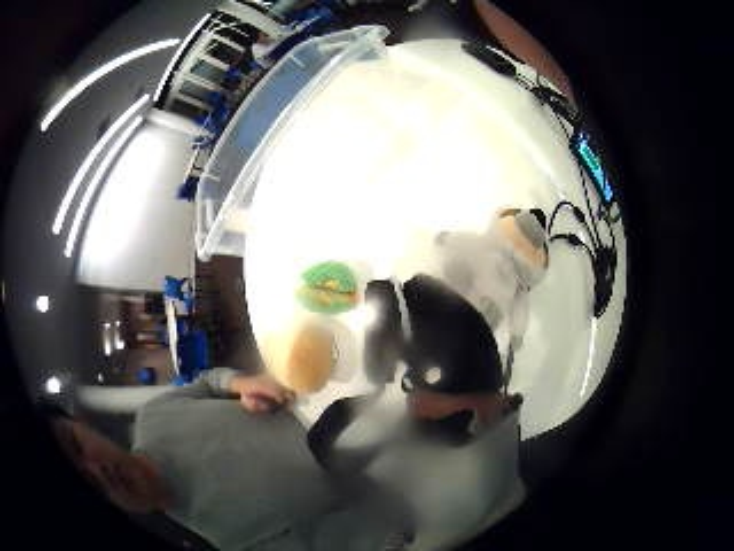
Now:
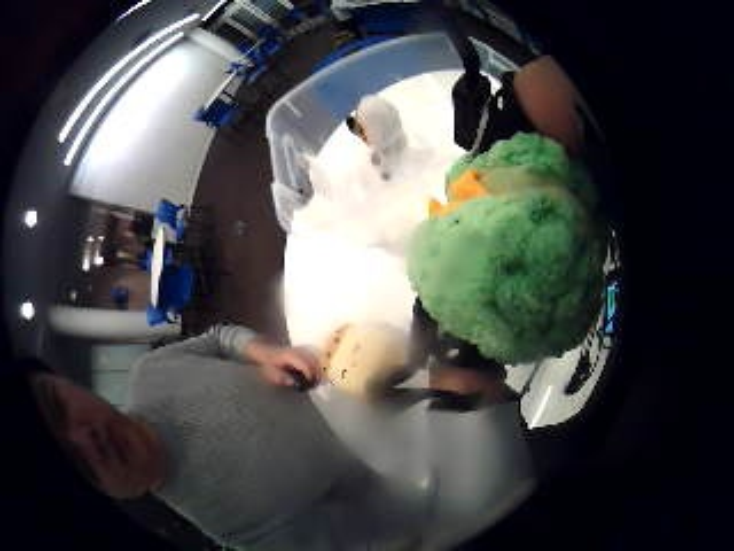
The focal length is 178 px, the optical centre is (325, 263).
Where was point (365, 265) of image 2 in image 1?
[289, 267]
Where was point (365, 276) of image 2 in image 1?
[291, 276]
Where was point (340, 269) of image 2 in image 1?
[275, 279]
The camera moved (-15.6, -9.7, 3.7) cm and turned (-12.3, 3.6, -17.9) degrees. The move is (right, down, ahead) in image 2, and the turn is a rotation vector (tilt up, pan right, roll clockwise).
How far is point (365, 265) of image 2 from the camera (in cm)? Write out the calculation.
Same point in image 1: (289, 267)
Lens distortion: small
Corrected for the turn = (289, 267) rotated by (12.3, -3.6, 17.9) degrees = (283, 215)
Parallax in x = 283 - 365 = -82 px
Pixels from centre = 283 - 325 = -42 px
Depth = (focal length × move right - pixels from centre × move ahead) / parallax = (178 × (-15.6) - (-42) × 3.7) / (-82) = (-2776.8 - (-155.4)) / (-82) = -2621.4 / (-82) = 32.0 cm
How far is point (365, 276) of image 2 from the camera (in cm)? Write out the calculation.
Same point in image 1: (291, 276)
Lens distortion: small
Corrected for the turn = (291, 276) rotated by (12.3, -3.6, 17.9) degrees = (282, 225)
Parallax in x = 282 - 365 = -83 px
Pixels from centre = 282 - 325 = -43 px
Depth = (focal length × move right - pixels from centre × move ahead) / parallax = (178 × (-15.6) - (-43) × 3.7) / (-83) = (-2776.8 - (-159.1)) / (-83) = -2617.7 / (-83) = 31.5 cm
